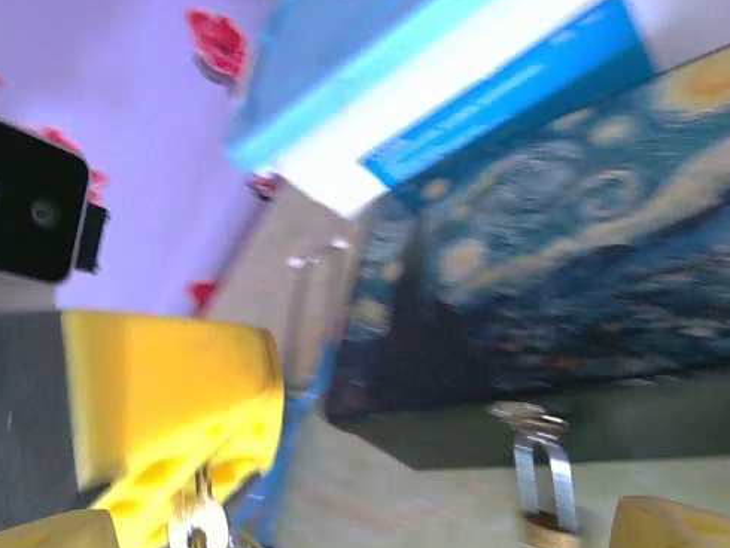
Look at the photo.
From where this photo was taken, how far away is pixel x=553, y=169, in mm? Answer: 322 millimeters
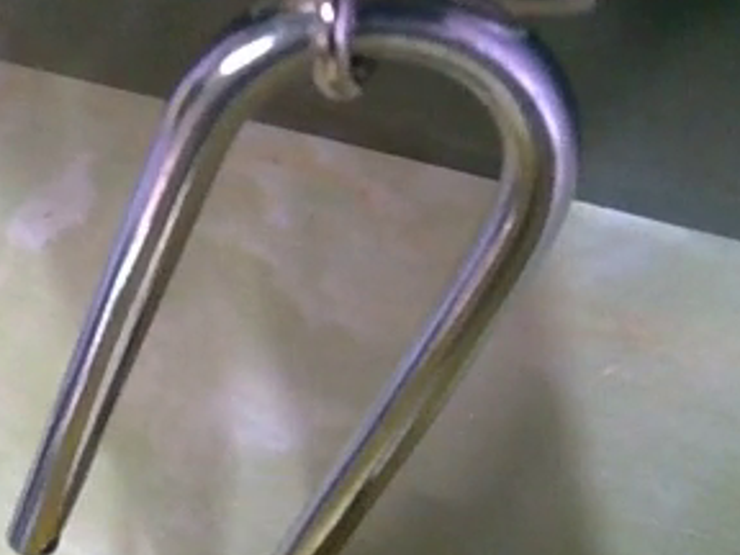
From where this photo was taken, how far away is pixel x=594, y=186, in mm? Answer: 95 millimeters
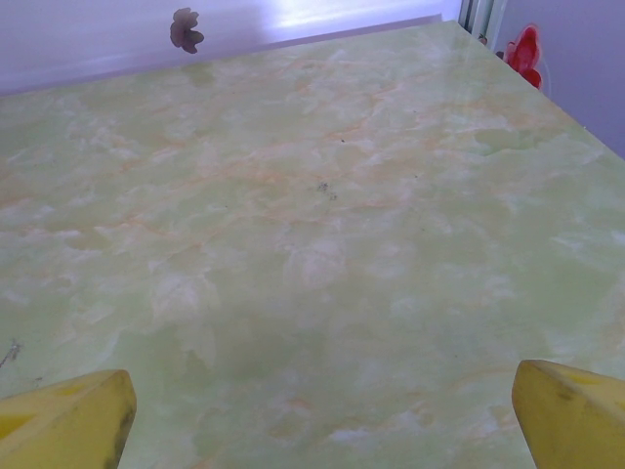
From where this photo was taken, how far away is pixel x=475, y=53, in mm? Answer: 348 millimeters
